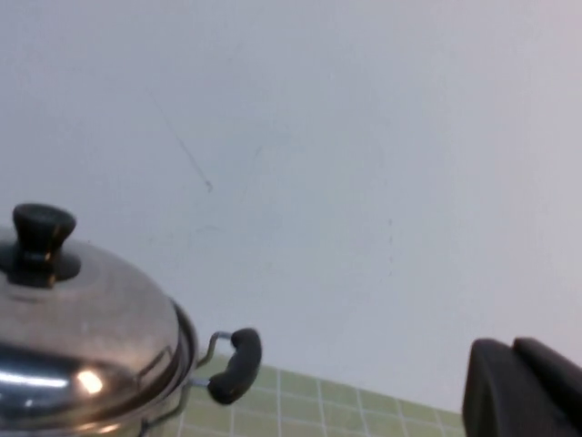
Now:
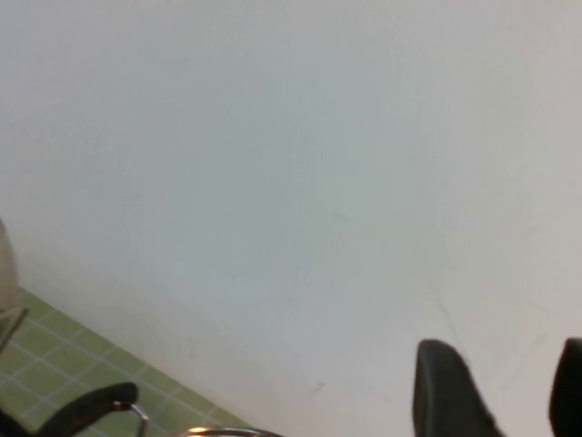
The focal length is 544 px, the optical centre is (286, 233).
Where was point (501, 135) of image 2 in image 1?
out of view
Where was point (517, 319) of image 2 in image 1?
[234, 129]
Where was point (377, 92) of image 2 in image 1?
out of view
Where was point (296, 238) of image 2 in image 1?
[32, 89]
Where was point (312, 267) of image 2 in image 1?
[54, 116]
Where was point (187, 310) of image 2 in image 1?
out of view
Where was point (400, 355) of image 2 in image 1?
[150, 186]
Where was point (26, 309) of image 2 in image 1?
out of view
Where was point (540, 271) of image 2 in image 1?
[243, 84]
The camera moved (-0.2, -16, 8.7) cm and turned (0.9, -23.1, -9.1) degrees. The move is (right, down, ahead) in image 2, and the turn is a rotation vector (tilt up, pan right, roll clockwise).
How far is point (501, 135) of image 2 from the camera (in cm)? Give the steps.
In image 1: out of view, so can't triangulate
Depth by eye ≈ 41.0 cm
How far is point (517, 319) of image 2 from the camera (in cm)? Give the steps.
In image 1: (234, 129)
Lens distortion: small
With the camera's turn undone = (234, 129) rotated by (-0.9, 23.1, 9.1) degrees = (476, 144)
Disparity in y = 144 - 319 = -175 px
Pixels from centre = 144 - 233 = -89 px
Depth = (focal length × move down - pixels from centre × move ahead) / disparity = (544 × (-16) - (-89) × 8.7) / (-175) = (-8704 - (-774.3)) / (-175) = -7929.7 / (-175) = 45.3 cm
